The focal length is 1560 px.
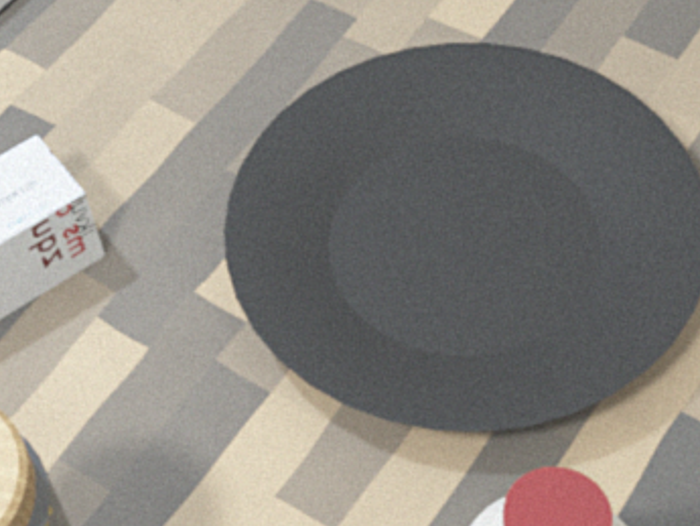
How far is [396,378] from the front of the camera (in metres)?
0.590

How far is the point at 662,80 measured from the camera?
0.684m

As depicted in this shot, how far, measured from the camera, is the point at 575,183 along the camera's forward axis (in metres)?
0.649

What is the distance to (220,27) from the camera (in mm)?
718

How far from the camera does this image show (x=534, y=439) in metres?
0.586

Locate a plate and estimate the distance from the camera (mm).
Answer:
[467, 236], 636 mm

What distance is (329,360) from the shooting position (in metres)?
0.593
